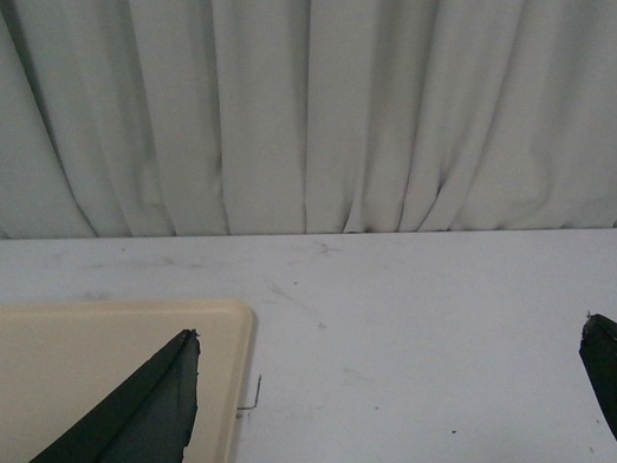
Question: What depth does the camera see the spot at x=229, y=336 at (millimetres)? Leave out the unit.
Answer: 477

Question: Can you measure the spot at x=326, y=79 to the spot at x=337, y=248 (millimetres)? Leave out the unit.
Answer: 215

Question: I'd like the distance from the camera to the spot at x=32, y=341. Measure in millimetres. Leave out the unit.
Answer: 481

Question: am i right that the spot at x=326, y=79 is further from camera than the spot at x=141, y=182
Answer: No.

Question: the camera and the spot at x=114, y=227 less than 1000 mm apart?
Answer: Yes.

